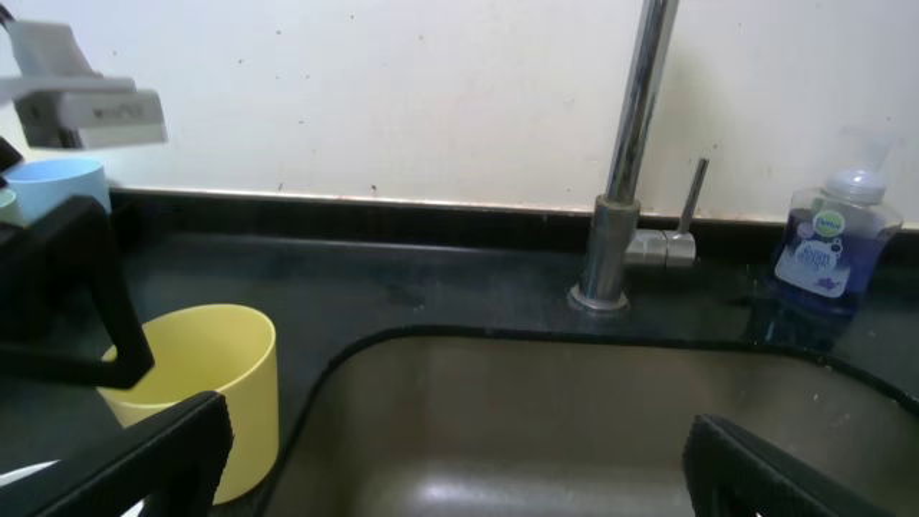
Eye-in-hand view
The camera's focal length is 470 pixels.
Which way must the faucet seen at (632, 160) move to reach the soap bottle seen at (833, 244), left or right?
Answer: right
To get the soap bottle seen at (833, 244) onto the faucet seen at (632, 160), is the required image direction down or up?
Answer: up
